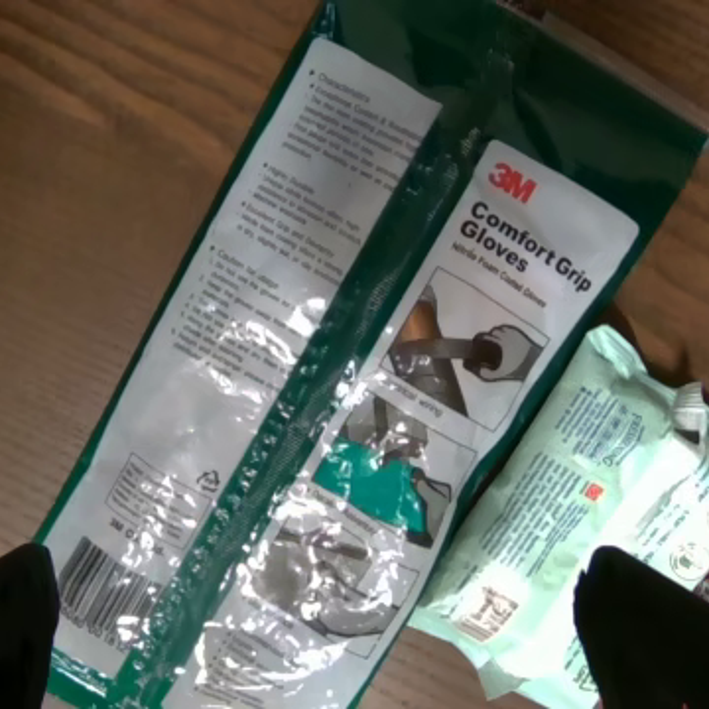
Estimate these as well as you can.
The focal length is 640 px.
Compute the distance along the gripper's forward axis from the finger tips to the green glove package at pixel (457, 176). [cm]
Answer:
about 14.5 centimetres
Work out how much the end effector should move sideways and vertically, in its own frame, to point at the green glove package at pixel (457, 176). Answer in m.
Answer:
right 0.049 metres and up 0.032 metres
